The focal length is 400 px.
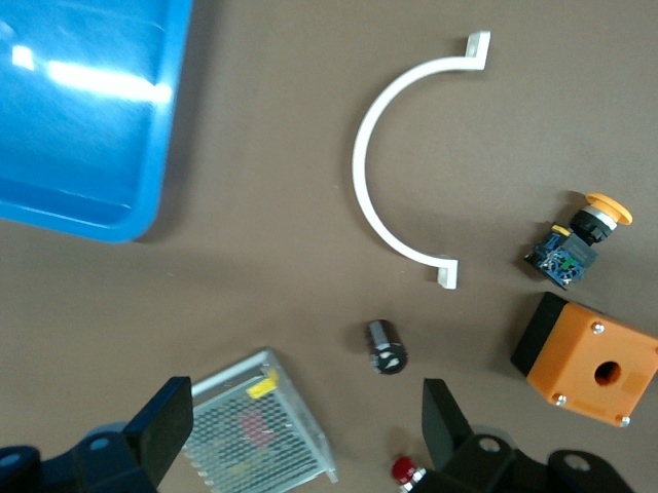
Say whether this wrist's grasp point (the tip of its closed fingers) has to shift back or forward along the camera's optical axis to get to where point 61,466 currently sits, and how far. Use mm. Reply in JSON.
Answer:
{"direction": "back", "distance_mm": 61}

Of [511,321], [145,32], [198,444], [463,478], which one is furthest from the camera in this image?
[511,321]

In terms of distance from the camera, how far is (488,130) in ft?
1.068

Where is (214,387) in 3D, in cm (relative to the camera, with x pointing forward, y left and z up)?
(34.0, 10.1, -11.7)

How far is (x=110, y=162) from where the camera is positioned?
31.7 centimetres

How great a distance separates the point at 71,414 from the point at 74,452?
1.092 feet

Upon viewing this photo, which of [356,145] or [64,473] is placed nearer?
[64,473]

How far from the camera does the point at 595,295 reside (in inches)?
14.20

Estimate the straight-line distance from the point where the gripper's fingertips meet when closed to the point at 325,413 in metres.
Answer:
0.231

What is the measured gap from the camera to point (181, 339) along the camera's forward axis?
13.97 inches

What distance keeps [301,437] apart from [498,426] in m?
0.196

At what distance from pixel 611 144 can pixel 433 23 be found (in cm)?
18.1

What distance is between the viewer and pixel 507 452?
10.2cm

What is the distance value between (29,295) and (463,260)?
1.238 ft

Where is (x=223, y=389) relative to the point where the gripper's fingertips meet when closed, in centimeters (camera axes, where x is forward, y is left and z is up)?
(16.6, 8.0, -5.3)

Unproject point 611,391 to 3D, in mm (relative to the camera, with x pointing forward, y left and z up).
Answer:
(312, -220, -111)

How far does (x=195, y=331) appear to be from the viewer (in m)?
0.354

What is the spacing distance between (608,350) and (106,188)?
0.417 meters

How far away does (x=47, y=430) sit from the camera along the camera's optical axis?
0.369m

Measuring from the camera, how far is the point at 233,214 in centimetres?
33.2

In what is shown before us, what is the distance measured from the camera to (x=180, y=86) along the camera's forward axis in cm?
30.8

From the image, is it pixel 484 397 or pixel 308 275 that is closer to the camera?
pixel 308 275

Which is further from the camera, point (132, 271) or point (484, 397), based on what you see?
point (484, 397)

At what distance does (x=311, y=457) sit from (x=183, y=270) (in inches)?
7.69

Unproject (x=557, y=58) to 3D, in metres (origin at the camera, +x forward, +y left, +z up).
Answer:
(0.315, -0.180, 0.154)

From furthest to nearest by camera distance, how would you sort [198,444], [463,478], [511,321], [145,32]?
[511,321] > [198,444] > [145,32] > [463,478]

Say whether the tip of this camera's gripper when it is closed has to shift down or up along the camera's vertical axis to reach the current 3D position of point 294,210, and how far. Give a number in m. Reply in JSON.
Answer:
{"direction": "up", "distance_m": 0.096}
